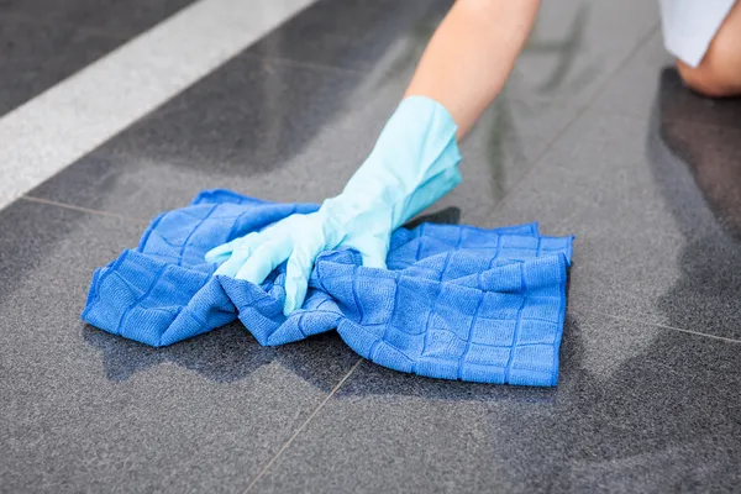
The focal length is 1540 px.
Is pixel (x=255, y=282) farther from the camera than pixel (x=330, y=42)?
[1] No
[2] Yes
1

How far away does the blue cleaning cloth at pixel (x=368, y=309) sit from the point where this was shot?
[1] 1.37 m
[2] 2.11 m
1

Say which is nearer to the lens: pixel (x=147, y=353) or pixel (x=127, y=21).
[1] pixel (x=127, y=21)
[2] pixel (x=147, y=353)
2

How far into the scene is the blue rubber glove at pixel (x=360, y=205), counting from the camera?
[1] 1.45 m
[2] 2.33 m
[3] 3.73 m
1

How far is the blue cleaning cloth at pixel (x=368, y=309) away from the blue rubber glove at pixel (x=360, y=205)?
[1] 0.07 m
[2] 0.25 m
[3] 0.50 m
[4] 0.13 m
4

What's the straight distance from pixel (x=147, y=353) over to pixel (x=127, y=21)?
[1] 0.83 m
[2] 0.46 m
1

